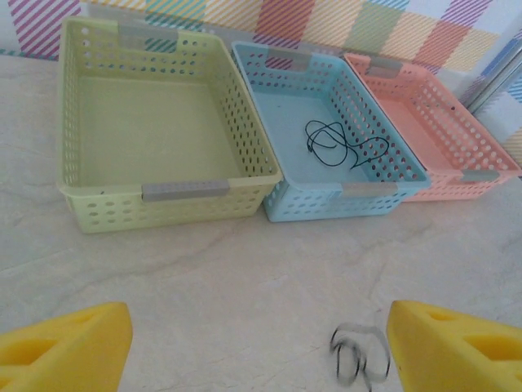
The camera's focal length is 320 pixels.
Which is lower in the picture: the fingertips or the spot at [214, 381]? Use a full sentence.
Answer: The spot at [214, 381] is lower in the picture.
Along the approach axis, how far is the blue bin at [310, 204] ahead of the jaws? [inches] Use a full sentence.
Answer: The approach depth from the fingertips to the blue bin at [310, 204] is about 10.4 inches.
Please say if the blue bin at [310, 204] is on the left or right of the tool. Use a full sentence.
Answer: With respect to the fingers, the blue bin at [310, 204] is located on the right.
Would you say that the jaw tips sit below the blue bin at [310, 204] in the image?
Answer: Yes.
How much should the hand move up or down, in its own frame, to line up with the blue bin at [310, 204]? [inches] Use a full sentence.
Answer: The up/down offset of the blue bin at [310, 204] from the tool axis, in the gripper's own frame, is 3.9 inches down.
